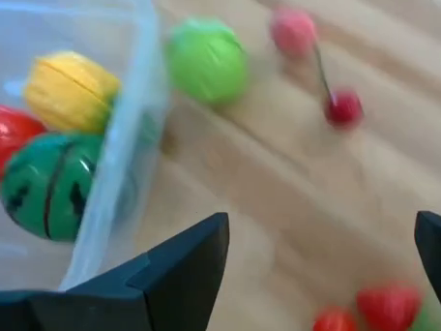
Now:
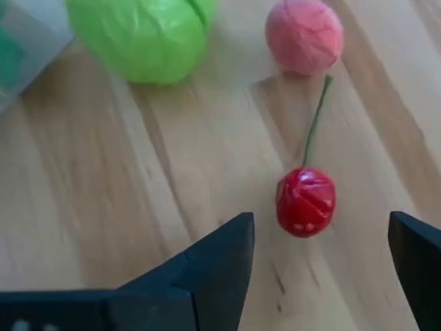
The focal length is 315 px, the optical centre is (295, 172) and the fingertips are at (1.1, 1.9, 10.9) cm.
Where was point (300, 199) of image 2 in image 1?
[340, 105]
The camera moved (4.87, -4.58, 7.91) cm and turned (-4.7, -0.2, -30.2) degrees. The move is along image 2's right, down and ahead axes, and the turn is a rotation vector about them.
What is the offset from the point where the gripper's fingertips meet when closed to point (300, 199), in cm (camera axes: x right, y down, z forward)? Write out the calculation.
Match in image 1: (340, 105)
Lens distortion: small
Corrected for the turn = (340, 105) rotated by (4.7, 0.2, 30.2) degrees = (377, 112)
Parallax in y = 112 - 199 = -87 px
Pixels from centre = 112 - 172 = -60 px
Depth = (focal length * move down - pixels from centre * move ahead) / parallax = (315 * (-4.58) - (-60) * 7.91) / (-87) = (-1442.7 - (-474.6)) / (-87) = -968.1 / (-87) = 11.1 cm
Right of the camera = (x - centre x) * depth / focal length = (300 - 295) * 11.1 / 315 = 0.2 cm
Down from the camera = (y - centre y) * depth / focal length = (199 - 172) * 11.1 / 315 = 1.0 cm
From the fingertips = (right, down, depth) - fingertips = (0.2, 1.0, 11.1) - (1.1, 1.9, 10.9) = (-0.9, -0.9, 0.2) cm
Would closing now pinch that exact spot? yes
